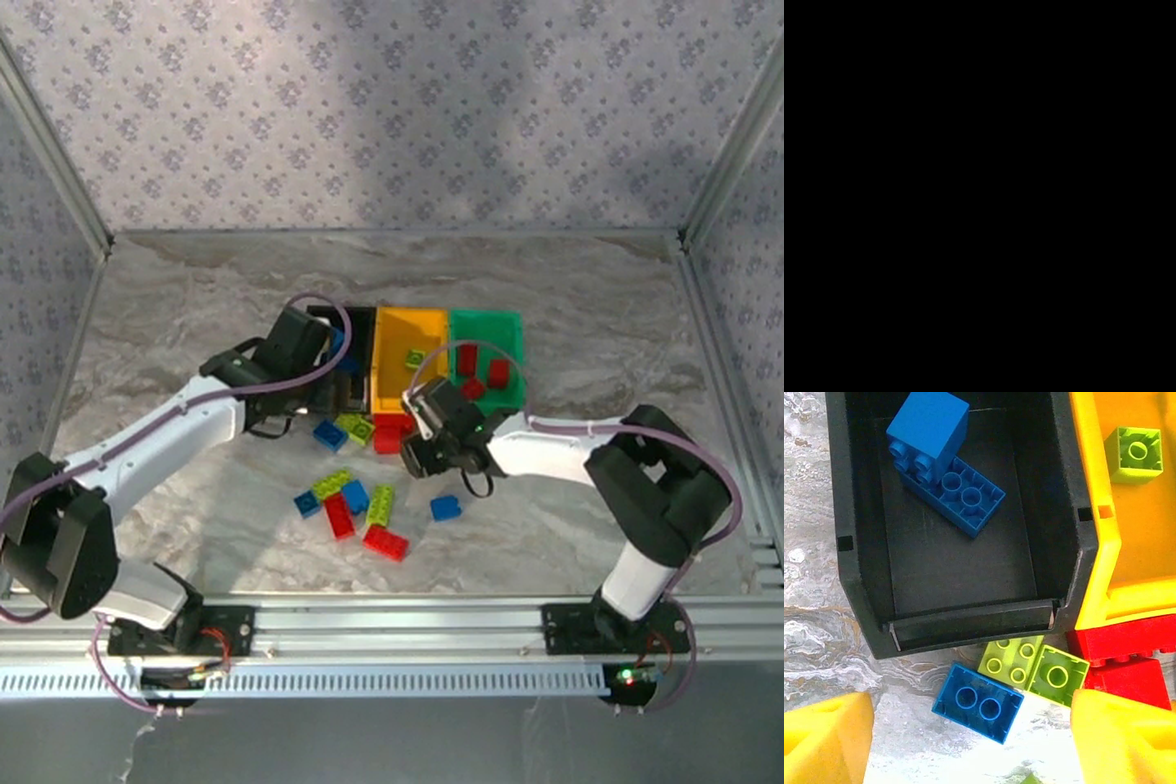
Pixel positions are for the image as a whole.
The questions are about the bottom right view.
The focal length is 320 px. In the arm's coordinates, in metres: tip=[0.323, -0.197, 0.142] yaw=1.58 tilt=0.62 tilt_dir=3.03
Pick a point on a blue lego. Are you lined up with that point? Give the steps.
Blue lego: at (977, 700)
Where the gripper would land if it went straight down: (955, 673)
Error right in the picture ≈ 0.015 m
Error up in the picture ≈ -0.017 m
Picture right, in the arm's axes = (cos(yaw), sin(yaw)) = (cos(1.58), sin(1.58)) = (-0.009, 1.000)
Picture up, in the arm's axes = (-sin(yaw), cos(yaw)) = (-1.000, -0.009)
Move = error right × picture right + error up × picture up = 0.015 × (-0.009, 1.000) + (-0.017) × (-1.000, -0.009) = (0.017, 0.015) m
Target = tip + move = (0.323, -0.197) + (0.017, 0.015) = (0.340, -0.182) m
Length of the move = √(0.017² + 0.015²) = 0.023 m
Lined up (within 0.02 m)? 0.023 ≥ 0.02, so no
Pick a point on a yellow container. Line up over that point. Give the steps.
Yellow container: at (1109, 555)
Where the gripper would land if it went straight down: (955, 673)
Error right in the picture ≈ 0.072 m
Error up in the picture ≈ 0.060 m
Picture right, in the arm's axes = (cos(yaw), sin(yaw)) = (cos(1.58), sin(1.58)) = (-0.009, 1.000)
Picture up, in the arm's axes = (-sin(yaw), cos(yaw)) = (-1.000, -0.009)
Move = error right × picture right + error up × picture up = 0.072 × (-0.009, 1.000) + 0.060 × (-1.000, -0.009) = (-0.061, 0.071) m
Target = tip + move = (0.323, -0.197) + (-0.061, 0.071) = (0.262, -0.126) m
Length of the move = √((-0.061)² + 0.071²) = 0.094 m
Lined up before moving (within 0.02 m)? 0.094 ≥ 0.02, so no
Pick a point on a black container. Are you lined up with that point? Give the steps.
Black container: at (844, 514)
Where the gripper would land if it went straight down: (955, 673)
Error right in the picture ≈ -0.053 m
Error up in the picture ≈ 0.075 m
Picture right, in the arm's axes = (cos(yaw), sin(yaw)) = (cos(1.58), sin(1.58)) = (-0.009, 1.000)
Picture up, in the arm's axes = (-sin(yaw), cos(yaw)) = (-1.000, -0.009)
Move = error right × picture right + error up × picture up = -0.053 × (-0.009, 1.000) + 0.075 × (-1.000, -0.009) = (-0.075, -0.054) m
Target = tip + move = (0.323, -0.197) + (-0.075, -0.054) = (0.248, -0.251) m
Length of the move = √((-0.075)² + (-0.054)²) = 0.092 m
Lined up (within 0.02 m)? 0.092 ≥ 0.02, so no
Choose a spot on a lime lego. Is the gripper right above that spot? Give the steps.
Lime lego: at (1134, 453)
Where the gripper would land if it went straight down: (955, 673)
Error right in the picture ≈ 0.124 m
Error up in the picture ≈ 0.150 m
Picture right, in the arm's axes = (cos(yaw), sin(yaw)) = (cos(1.58), sin(1.58)) = (-0.009, 1.000)
Picture up, in the arm's axes = (-sin(yaw), cos(yaw)) = (-1.000, -0.009)
Move = error right × picture right + error up × picture up = 0.124 × (-0.009, 1.000) + 0.150 × (-1.000, -0.009) = (-0.151, 0.123) m
Target = tip + move = (0.323, -0.197) + (-0.151, 0.123) = (0.172, -0.074) m
Length of the move = √((-0.151)² + 0.123²) = 0.195 m
Lined up (within 0.02 m)? 0.195 ≥ 0.02, so no
